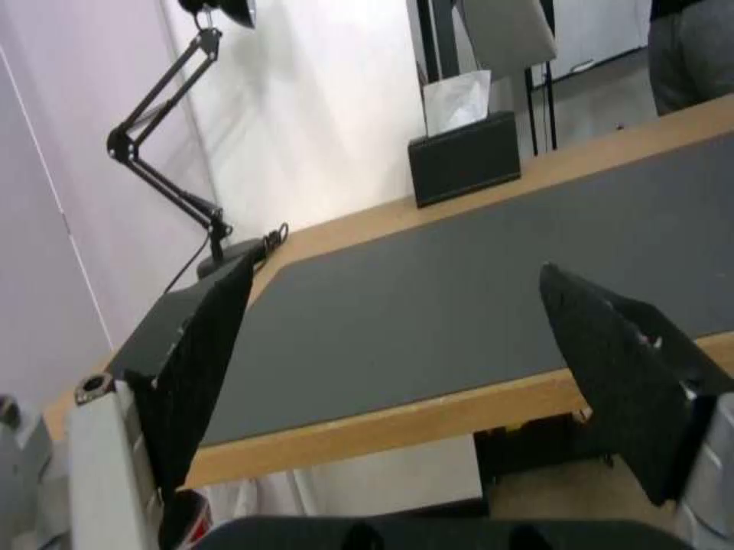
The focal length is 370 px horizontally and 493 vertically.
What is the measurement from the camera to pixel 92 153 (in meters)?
0.894

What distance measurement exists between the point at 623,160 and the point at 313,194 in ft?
1.991

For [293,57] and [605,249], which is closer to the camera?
[605,249]

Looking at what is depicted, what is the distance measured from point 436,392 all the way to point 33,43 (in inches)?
43.61

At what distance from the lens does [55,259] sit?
35.85 inches

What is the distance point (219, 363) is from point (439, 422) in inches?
7.78

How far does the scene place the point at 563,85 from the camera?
2.479 metres

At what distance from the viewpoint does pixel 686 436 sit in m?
0.072

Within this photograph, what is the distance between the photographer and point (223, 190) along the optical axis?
3.002 ft

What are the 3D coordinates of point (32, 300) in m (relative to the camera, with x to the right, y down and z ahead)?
(-0.769, 0.037, 0.847)

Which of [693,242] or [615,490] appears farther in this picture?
[615,490]

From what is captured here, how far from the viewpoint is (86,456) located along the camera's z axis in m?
0.064

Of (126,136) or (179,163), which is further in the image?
(179,163)

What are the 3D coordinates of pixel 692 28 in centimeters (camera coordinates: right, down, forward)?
(81.8, -47.2, 92.4)

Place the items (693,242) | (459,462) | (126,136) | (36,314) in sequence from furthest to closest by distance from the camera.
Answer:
(459,462) > (36,314) > (126,136) > (693,242)

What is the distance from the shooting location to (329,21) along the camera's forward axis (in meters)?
0.794

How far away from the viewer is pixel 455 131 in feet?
2.198

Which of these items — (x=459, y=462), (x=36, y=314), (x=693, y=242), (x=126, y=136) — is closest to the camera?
(x=693, y=242)

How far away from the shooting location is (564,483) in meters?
1.170

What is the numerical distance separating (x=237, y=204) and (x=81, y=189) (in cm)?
39.6

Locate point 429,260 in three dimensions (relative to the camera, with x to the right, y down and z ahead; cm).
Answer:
(8.1, -1.8, 47.7)

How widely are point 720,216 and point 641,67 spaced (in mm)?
2714

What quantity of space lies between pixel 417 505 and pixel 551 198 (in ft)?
2.832
